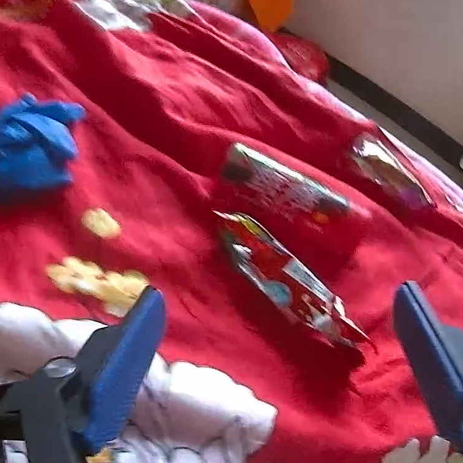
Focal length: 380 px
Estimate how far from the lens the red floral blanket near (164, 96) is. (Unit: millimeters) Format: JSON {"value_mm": 237}
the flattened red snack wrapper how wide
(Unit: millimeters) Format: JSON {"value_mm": 24}
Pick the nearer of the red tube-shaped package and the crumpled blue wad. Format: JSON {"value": "crumpled blue wad"}
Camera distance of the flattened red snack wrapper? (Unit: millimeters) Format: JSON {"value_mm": 178}
